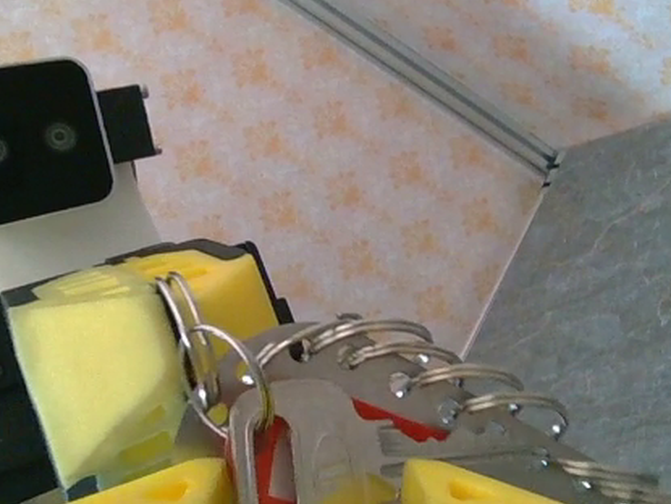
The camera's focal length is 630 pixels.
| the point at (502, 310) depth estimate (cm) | 76.1 |
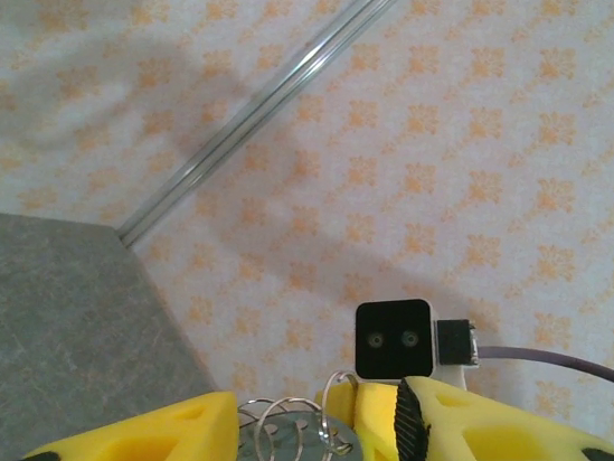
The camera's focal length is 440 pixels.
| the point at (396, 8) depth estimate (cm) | 71.1 |
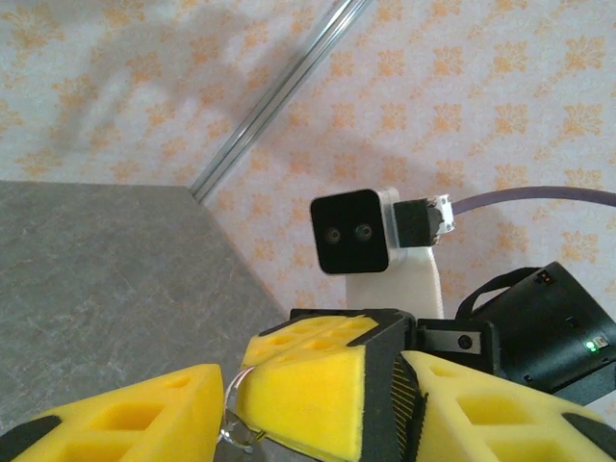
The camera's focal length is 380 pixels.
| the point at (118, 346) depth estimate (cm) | 46.3 |
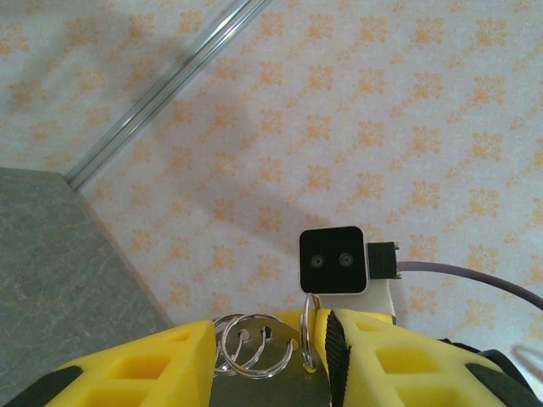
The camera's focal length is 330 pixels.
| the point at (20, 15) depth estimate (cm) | 41.1 |
